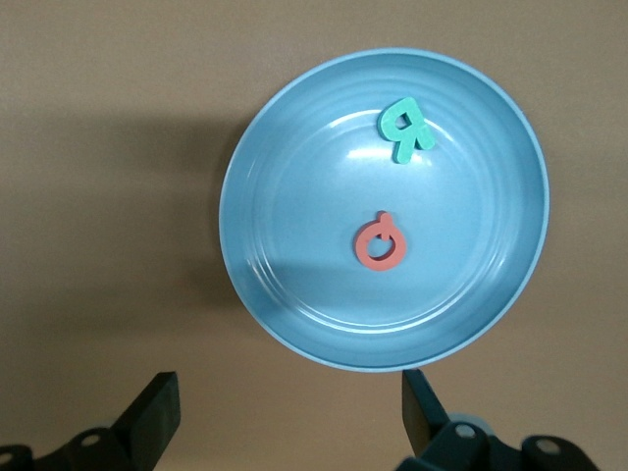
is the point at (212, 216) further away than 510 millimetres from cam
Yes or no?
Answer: no
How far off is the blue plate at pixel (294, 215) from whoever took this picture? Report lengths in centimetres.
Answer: 24.0 centimetres, roughly.
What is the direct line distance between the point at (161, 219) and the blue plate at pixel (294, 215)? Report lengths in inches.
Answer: I'd say 3.4 inches.
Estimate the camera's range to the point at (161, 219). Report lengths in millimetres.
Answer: Roughly 242 millimetres from the viewpoint.
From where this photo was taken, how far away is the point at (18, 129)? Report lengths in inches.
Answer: About 8.8 inches.
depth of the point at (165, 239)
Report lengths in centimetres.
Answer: It's roughly 24.6 centimetres from the lens.
